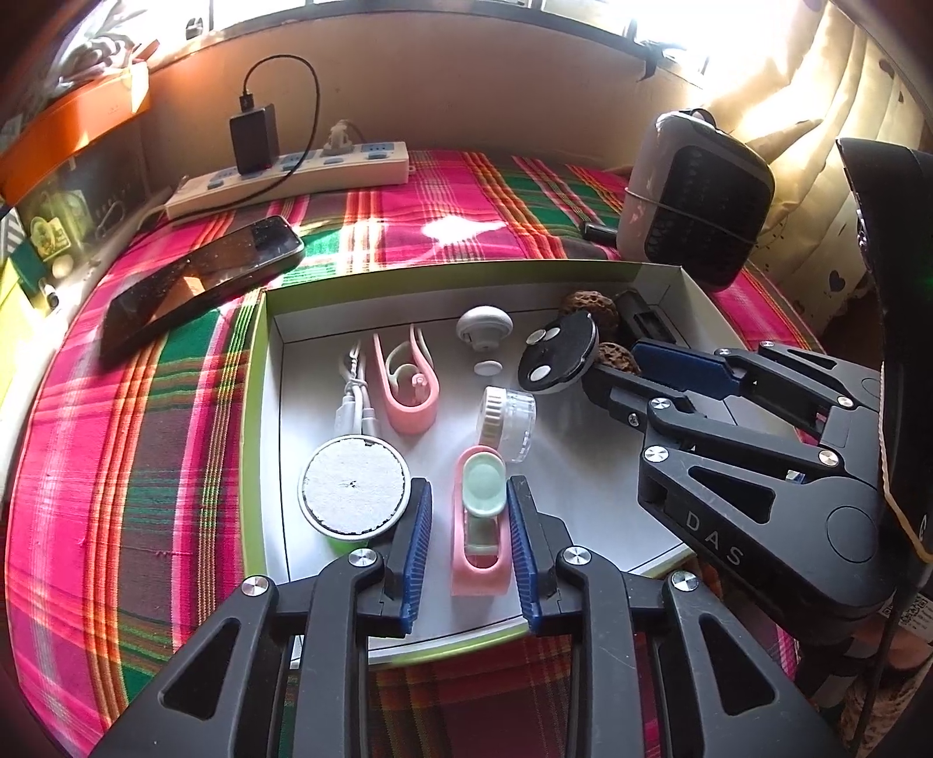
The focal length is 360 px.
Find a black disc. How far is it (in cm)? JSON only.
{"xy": [560, 359], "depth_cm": 14.9}
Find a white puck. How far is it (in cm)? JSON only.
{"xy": [353, 487], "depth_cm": 10.0}
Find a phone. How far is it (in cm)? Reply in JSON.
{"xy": [199, 286], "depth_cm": 17.2}
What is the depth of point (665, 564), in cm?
10.7
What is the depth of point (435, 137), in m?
0.377
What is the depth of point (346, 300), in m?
0.158
